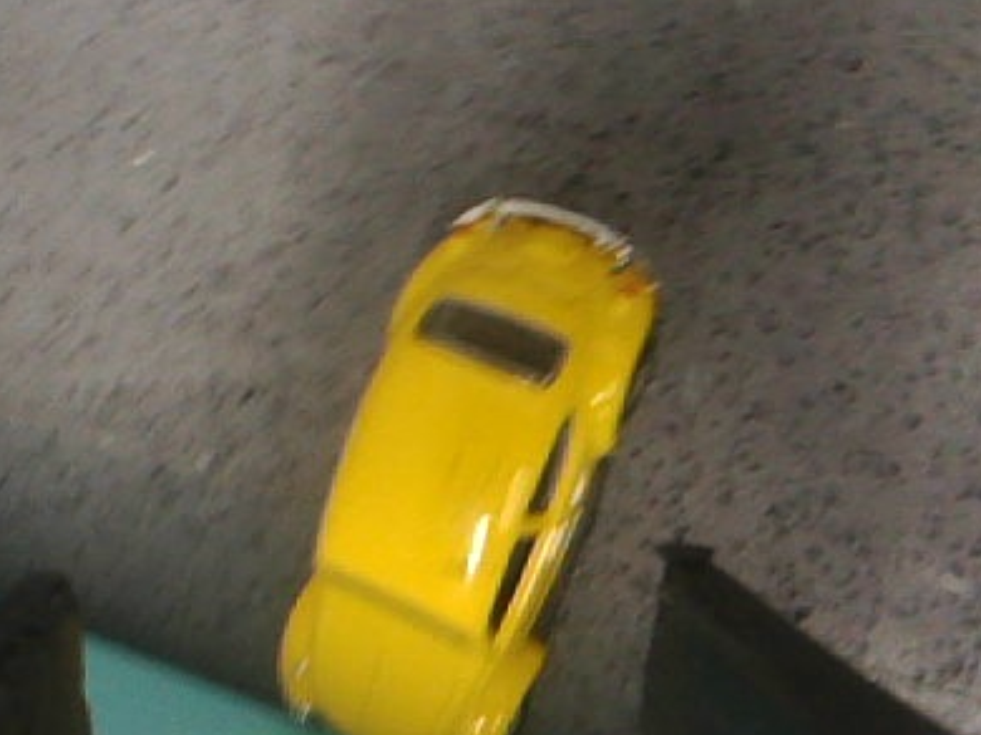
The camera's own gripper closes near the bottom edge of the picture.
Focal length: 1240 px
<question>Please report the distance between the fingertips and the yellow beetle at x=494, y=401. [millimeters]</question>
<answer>93 millimeters</answer>
